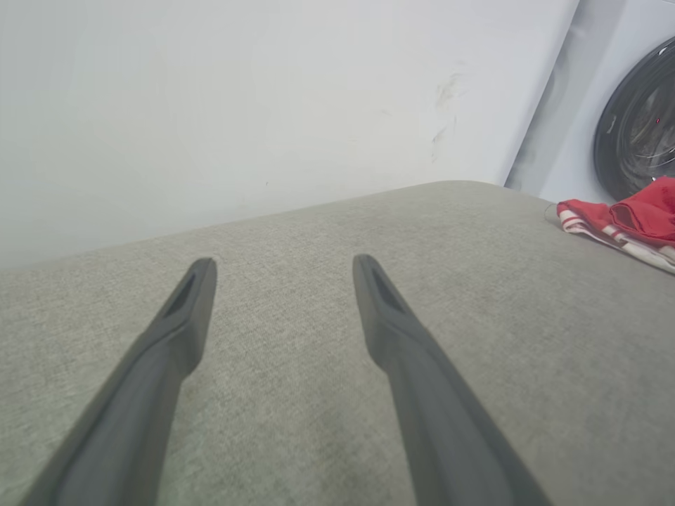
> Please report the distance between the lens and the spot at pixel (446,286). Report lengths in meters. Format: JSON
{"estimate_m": 0.235}
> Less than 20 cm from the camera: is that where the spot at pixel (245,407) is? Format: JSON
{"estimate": true}
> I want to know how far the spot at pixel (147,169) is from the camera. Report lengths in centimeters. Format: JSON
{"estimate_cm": 35.2}
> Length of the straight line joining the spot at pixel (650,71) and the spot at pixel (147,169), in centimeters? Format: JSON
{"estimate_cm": 110.4}
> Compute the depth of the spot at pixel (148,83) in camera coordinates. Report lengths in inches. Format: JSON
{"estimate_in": 12.4}
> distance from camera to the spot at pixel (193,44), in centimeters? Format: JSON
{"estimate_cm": 32.9}
